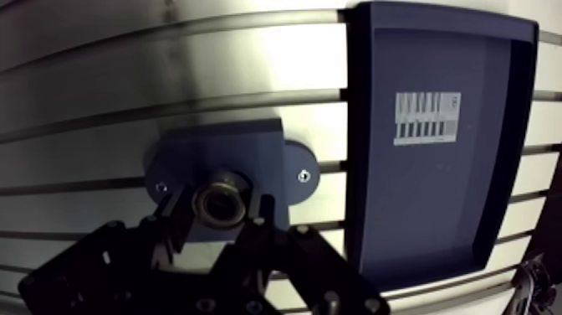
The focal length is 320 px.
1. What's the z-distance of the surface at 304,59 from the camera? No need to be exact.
The distance from the camera to the surface at 304,59 is 185 mm.
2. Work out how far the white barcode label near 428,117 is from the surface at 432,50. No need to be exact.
Going straight from the white barcode label near 428,117 to the surface at 432,50 covers 45 mm.
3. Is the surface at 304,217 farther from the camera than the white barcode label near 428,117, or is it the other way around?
Of the surface at 304,217 and the white barcode label near 428,117, the more distant from the viewpoint is the surface at 304,217.
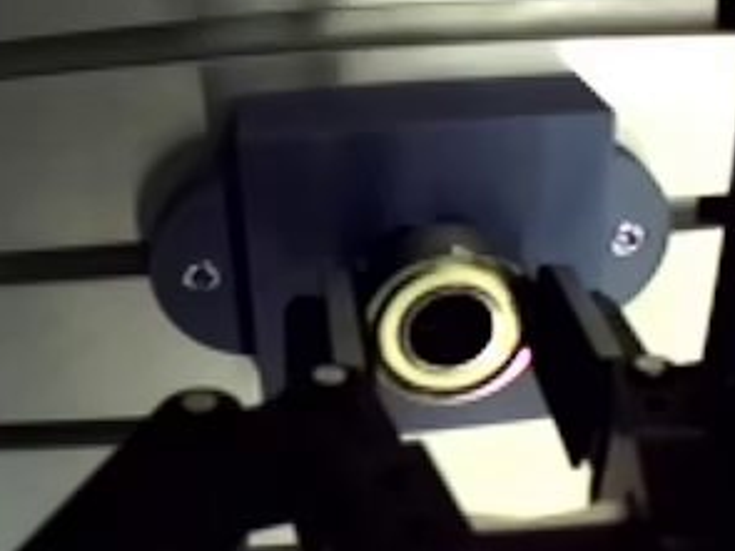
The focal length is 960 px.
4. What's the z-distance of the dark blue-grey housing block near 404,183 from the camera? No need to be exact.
The distance from the camera to the dark blue-grey housing block near 404,183 is 183 mm.
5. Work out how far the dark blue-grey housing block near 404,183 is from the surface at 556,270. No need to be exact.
Going straight from the dark blue-grey housing block near 404,183 to the surface at 556,270 covers 34 mm.
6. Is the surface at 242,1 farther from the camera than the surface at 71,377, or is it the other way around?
Of the surface at 242,1 and the surface at 71,377, the more distant from the viewpoint is the surface at 71,377.
